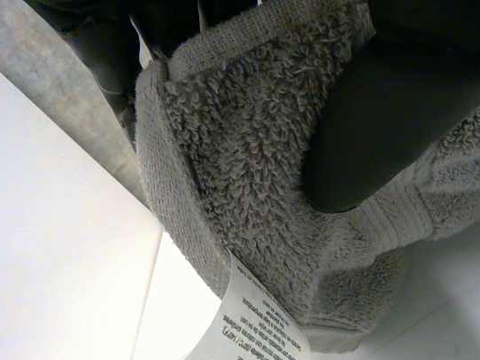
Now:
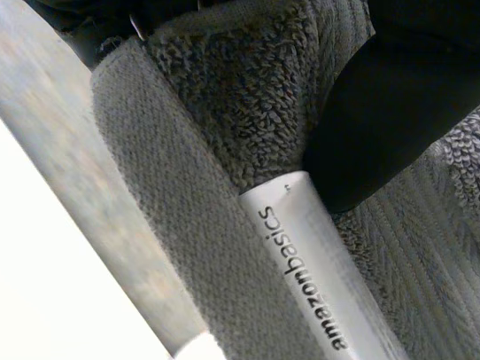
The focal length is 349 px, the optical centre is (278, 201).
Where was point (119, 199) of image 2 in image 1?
[70, 67]
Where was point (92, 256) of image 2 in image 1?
[58, 132]
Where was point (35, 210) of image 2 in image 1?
out of view
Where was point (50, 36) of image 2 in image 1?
out of view
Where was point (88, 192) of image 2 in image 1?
[33, 63]
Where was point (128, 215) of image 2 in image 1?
[85, 84]
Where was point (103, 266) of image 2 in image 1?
[73, 142]
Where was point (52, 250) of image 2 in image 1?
[9, 123]
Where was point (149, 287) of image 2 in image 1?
[126, 160]
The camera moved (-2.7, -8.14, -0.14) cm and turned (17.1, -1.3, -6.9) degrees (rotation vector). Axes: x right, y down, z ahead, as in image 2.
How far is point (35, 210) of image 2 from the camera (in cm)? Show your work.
Match in image 1: out of view, so can't triangulate
Depth ≈ 55.6 cm
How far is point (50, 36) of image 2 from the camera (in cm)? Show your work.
Match in image 1: out of view, so can't triangulate
Depth ≈ 60.1 cm
